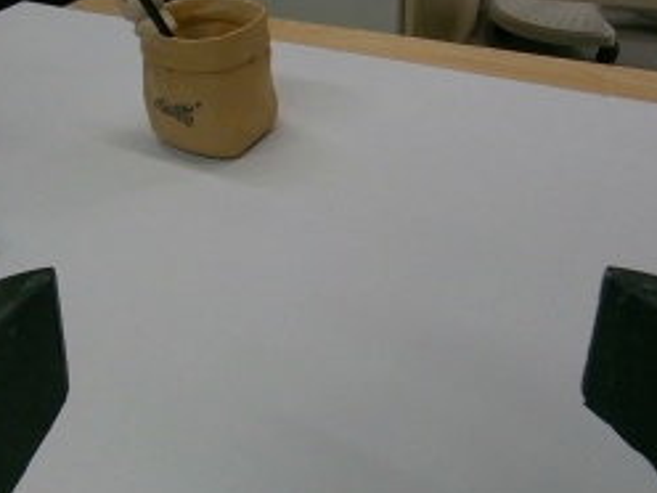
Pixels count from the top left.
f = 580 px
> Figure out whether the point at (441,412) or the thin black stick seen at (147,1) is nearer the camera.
The nearer one is the point at (441,412).
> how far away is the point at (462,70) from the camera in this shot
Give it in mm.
About 478 mm from the camera.
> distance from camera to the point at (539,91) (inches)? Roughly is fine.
About 16 in from the camera.
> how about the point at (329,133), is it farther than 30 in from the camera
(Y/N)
N
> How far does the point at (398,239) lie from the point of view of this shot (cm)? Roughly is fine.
The camera is 29 cm from the point at (398,239).
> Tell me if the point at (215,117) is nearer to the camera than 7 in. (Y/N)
N
